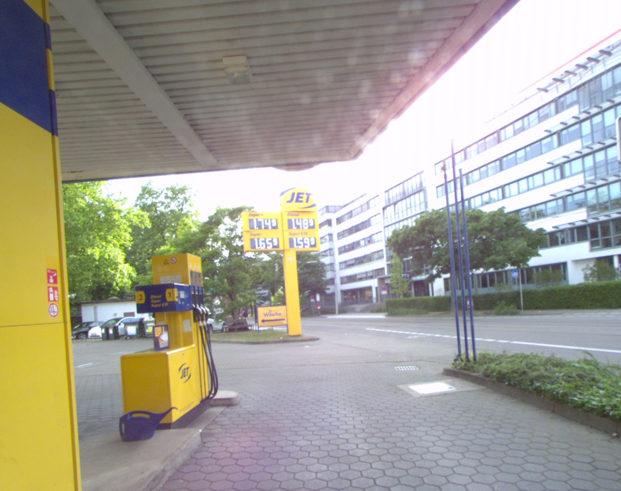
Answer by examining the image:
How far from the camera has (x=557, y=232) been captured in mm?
41713

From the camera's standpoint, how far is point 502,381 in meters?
6.12

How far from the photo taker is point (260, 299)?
26872 millimetres

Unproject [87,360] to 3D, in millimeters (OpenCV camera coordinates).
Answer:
(-9363, 4866, 16478)

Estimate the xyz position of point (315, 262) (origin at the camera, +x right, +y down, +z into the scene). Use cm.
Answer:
(109, 300, 6540)

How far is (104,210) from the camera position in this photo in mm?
39490

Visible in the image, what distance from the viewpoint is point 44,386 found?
2.50m

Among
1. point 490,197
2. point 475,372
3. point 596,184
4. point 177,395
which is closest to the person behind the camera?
point 177,395

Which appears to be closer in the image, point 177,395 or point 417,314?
point 177,395

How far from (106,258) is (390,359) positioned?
32204 millimetres

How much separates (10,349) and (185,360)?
10.0 ft

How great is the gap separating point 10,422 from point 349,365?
9631 mm

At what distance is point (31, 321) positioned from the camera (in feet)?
8.24

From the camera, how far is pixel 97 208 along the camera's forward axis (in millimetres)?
37739

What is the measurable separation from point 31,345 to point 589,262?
42.9 metres

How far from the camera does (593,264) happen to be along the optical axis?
116 feet

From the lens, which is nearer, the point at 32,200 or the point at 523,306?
the point at 32,200

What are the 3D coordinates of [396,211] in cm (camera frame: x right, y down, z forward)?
(1345, -498, 6196)

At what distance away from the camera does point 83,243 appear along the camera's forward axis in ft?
115

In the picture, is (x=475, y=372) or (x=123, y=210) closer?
(x=475, y=372)

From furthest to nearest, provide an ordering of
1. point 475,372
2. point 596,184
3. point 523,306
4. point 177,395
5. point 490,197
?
point 490,197
point 596,184
point 523,306
point 475,372
point 177,395

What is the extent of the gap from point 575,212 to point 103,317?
44158 millimetres

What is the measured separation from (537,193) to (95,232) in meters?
42.2
